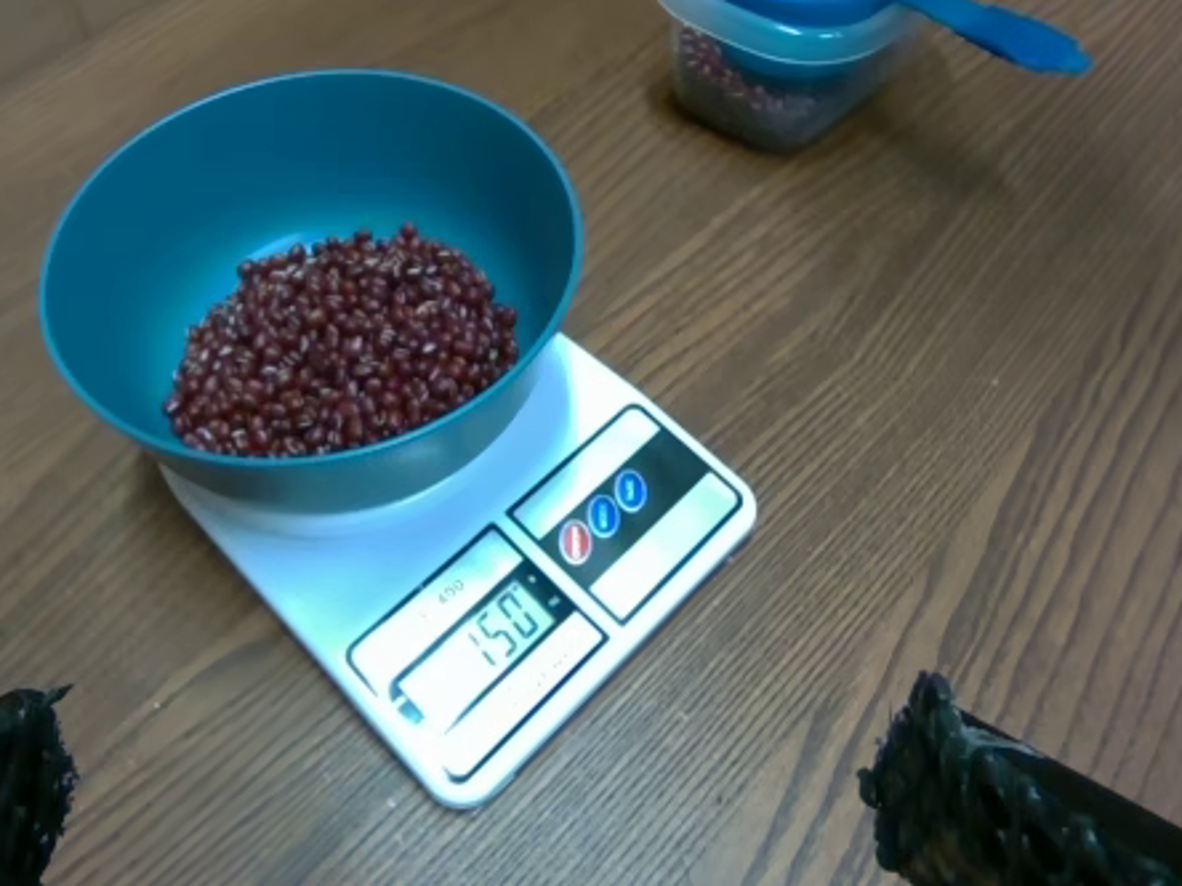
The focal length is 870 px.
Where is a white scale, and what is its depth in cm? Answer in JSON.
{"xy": [467, 597], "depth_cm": 28.9}
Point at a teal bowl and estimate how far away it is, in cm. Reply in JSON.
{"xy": [312, 155], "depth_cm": 33.4}
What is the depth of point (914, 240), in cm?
39.8
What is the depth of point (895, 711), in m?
0.282
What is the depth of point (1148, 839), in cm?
6.4
